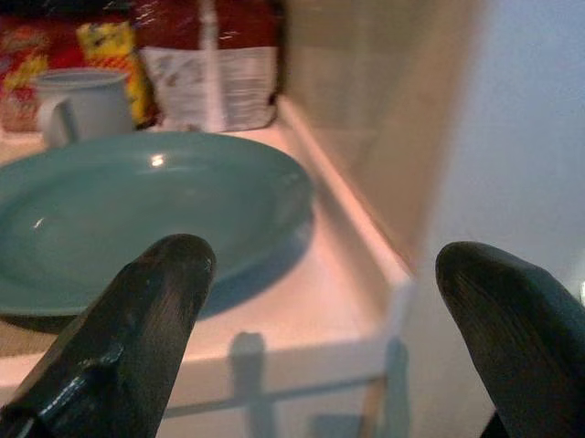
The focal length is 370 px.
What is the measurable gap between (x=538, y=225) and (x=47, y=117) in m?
0.385

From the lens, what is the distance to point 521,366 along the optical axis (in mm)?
69

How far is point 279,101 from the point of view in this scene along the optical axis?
46.2 centimetres

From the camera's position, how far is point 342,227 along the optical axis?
0.232 metres

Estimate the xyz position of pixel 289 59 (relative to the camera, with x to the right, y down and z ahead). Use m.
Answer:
(-0.006, -0.186, 0.434)

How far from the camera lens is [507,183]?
17.0 centimetres

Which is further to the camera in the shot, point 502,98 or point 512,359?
point 502,98

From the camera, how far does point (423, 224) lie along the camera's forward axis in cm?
17.3

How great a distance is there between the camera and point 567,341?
60 mm

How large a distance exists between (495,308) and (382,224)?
13.1 cm

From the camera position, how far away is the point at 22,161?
0.907 feet

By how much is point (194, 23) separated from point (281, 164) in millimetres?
238

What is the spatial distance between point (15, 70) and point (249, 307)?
0.433m

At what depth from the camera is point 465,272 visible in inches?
3.49

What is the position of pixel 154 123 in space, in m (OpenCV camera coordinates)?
(-0.182, -0.122, 0.479)

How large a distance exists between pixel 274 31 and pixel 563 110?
35.7 cm

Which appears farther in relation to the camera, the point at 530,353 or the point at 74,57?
the point at 74,57

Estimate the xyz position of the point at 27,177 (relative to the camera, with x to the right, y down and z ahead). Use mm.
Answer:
(-195, -30, 270)

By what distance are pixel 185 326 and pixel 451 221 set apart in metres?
0.136

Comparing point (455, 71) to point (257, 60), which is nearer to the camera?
point (455, 71)

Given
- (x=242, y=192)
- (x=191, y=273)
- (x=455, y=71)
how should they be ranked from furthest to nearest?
(x=242, y=192)
(x=455, y=71)
(x=191, y=273)

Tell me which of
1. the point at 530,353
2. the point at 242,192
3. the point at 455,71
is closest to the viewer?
the point at 530,353

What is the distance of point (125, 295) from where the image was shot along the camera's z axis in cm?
6.8
